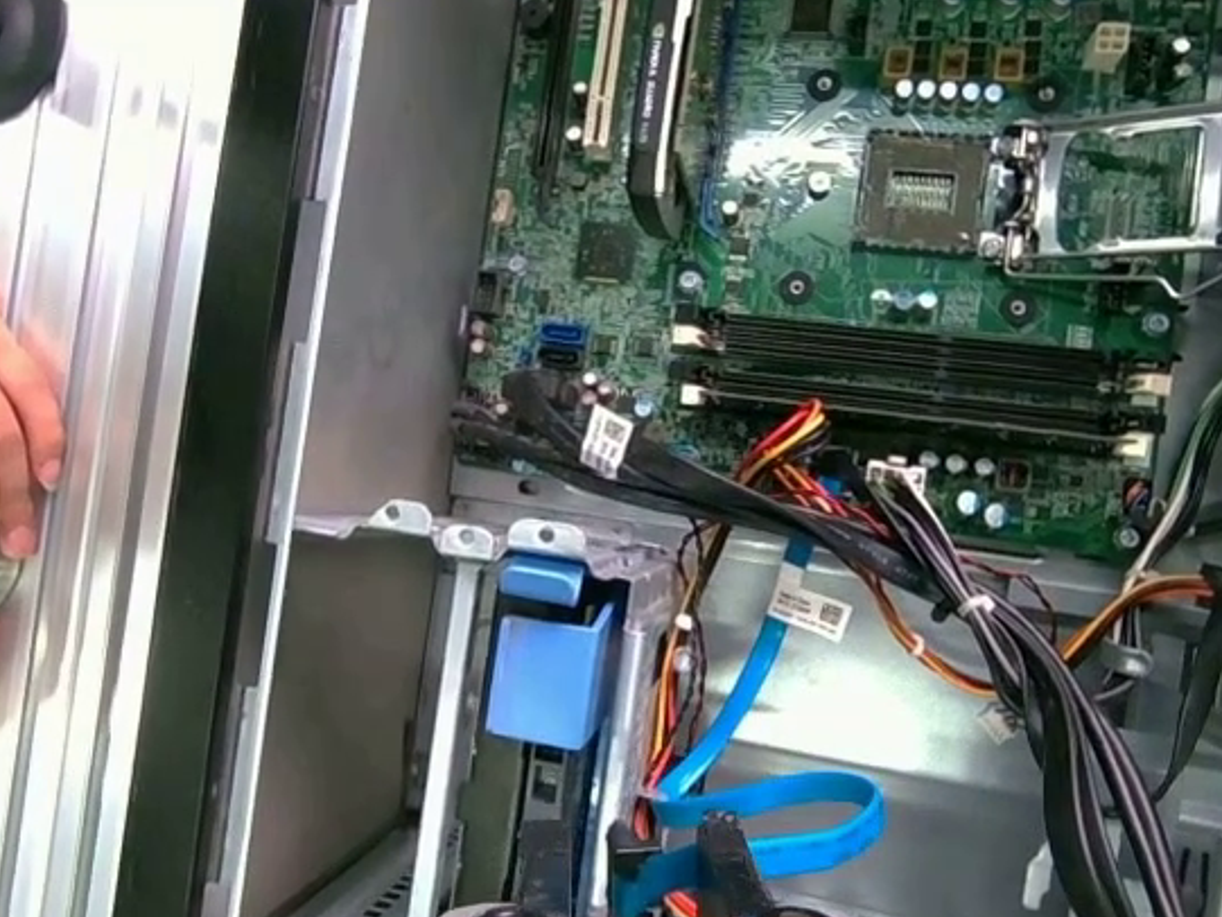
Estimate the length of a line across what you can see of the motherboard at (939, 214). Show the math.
Real size ~ 24.6 cm
Opposite edges: (499, 146), (1204, 256)
Size in pixels = sqrt((1204 - 499)**2 + (256 - 146)**2) = 714 px
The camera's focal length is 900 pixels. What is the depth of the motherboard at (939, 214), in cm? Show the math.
Distance = focal length * real size / size in pixels = 900 * 24.6 / 714 = 31.0 cm
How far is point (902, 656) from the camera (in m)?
0.325
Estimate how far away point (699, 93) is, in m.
0.278
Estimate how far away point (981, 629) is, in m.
0.242
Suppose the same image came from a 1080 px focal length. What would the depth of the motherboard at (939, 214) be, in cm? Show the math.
Distance = focal length * real size / size in pixels = 1080 * 24.6 / 714 = 37.2 cm
